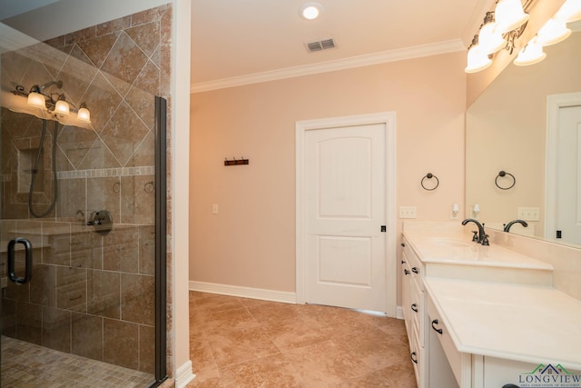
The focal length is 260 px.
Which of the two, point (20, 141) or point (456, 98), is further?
point (456, 98)

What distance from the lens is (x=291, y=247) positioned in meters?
3.05

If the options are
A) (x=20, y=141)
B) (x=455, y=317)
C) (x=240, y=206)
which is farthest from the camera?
(x=240, y=206)

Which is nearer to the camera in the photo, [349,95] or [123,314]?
[123,314]

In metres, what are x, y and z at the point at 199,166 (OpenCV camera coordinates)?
(-1.20, -0.36, 3.45)

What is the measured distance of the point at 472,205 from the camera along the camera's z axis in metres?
2.40

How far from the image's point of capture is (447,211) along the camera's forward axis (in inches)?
100

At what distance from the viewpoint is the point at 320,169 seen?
2.99 m

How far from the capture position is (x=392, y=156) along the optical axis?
2.69 m

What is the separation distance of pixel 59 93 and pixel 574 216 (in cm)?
295

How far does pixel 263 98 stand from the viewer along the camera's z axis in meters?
3.18

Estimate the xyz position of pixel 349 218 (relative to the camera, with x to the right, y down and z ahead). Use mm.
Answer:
(655, 270, 2883)

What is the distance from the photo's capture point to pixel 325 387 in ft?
5.54

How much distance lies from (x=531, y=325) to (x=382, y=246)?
6.24 ft

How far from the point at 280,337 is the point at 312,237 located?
1101 millimetres

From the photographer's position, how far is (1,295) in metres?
1.30

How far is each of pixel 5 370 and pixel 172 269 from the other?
0.90 metres

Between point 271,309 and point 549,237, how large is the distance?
7.86 ft

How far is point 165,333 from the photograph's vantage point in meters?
1.65

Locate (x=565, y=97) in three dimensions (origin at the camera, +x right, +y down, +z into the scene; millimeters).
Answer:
(1321, -463, 1259)

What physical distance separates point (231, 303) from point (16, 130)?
2393mm

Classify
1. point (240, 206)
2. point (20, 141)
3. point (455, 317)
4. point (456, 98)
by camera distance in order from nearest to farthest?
1. point (455, 317)
2. point (20, 141)
3. point (456, 98)
4. point (240, 206)

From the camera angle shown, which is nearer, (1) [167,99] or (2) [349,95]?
(1) [167,99]
